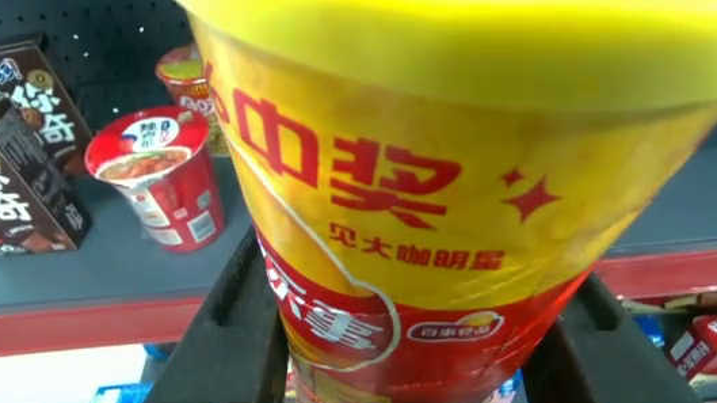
what is distance of the held chip can seen at x=442, y=129 to the camera

4.2 centimeters

Please report the distance between the lens and pixel x=115, y=320.

37.7 centimeters

Okay, how far behind pixel x=466, y=212 does pixel x=217, y=201 sit?

35.6 centimeters

How far is pixel x=25, y=163 from me, looking through this camera?

36.6 centimeters

Now find how far pixel x=4, y=270 is from the held chip can seen at x=442, y=129.

49.4 centimeters

Quick check: how far is pixel x=217, y=201 from pixel x=466, y=212?

38.1 centimeters

How far off is pixel x=118, y=288 from pixel x=25, y=163?

12.4 centimeters

So how far is pixel x=115, y=320 from pixel x=15, y=125?

17.3 centimeters

